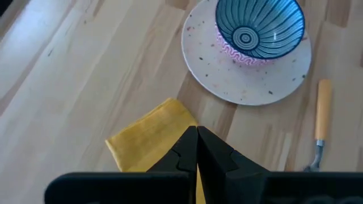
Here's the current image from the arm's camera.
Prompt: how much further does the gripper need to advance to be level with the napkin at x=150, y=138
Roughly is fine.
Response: 116 mm forward.

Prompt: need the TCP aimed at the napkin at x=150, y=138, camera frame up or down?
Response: The answer is down.

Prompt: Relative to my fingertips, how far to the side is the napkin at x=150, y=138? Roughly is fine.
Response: Estimate: 53 mm to the left.

